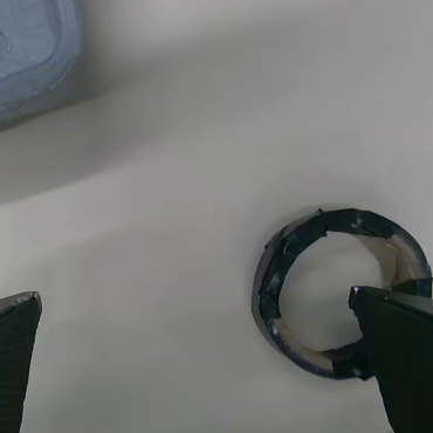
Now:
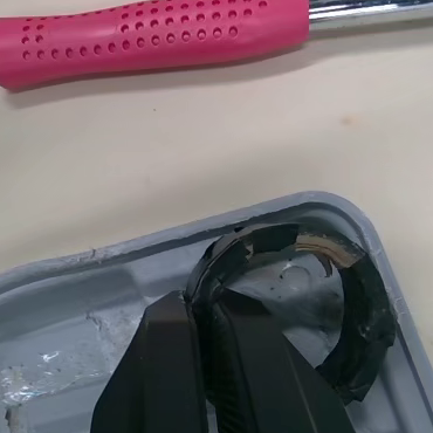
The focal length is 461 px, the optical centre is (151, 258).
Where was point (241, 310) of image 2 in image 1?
on the gripper
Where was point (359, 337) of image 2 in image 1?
on the gripper
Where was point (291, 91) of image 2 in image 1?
out of view
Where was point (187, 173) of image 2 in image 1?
out of view
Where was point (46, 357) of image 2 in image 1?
out of view
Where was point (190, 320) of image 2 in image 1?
on the gripper
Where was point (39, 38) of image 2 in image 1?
out of view
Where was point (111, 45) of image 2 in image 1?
out of view
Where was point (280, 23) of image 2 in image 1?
out of view
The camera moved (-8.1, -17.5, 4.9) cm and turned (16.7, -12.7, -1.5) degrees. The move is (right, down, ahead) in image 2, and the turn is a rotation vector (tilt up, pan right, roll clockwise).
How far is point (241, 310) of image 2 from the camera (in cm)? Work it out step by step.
In image 1: it moves with the camera, so can't triangulate
Depth by eye ~ 8.1 cm
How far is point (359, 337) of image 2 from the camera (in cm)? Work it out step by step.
In image 1: it moves with the camera, so can't triangulate
Depth by eye ~ 9.5 cm
